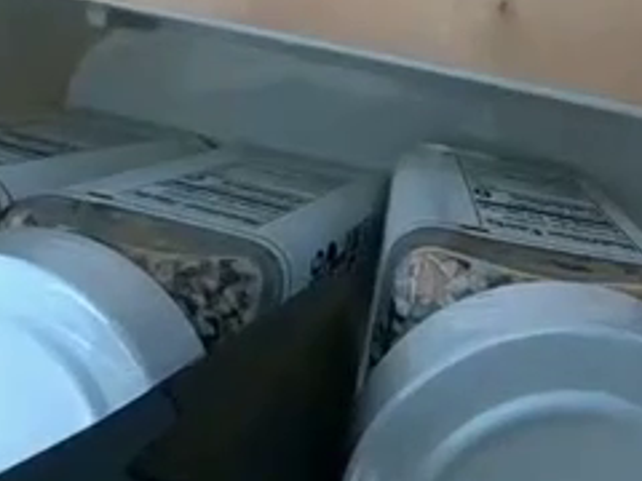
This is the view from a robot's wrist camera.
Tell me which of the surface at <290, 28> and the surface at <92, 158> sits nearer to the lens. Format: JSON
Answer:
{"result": "surface at <92, 158>"}
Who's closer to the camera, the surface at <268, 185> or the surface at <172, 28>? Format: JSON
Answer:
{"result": "surface at <268, 185>"}
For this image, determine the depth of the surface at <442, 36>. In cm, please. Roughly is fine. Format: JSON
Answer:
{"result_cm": 18}
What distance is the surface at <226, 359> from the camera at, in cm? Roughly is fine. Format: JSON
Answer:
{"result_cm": 8}
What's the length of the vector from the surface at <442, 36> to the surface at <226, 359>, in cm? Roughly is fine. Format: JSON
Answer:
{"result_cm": 12}
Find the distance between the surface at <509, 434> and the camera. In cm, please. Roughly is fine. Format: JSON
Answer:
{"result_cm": 8}
